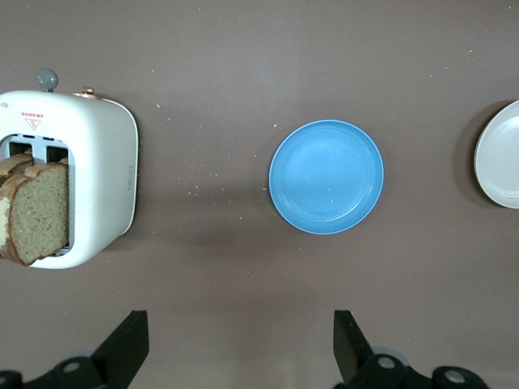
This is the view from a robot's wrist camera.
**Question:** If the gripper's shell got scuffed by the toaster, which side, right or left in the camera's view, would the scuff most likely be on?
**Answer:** left

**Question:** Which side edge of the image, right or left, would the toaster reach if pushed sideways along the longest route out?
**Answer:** right

